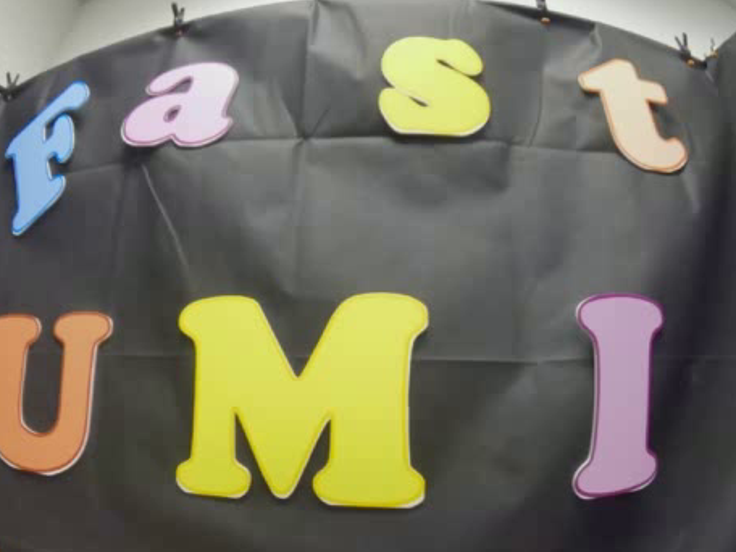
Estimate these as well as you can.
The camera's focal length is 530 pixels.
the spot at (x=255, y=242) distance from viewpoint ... 0.770 m
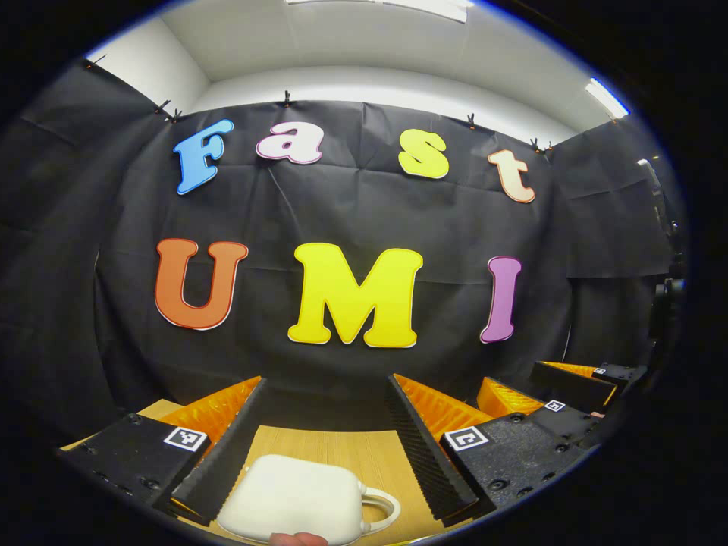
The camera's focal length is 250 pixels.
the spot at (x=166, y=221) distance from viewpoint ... 0.452 m
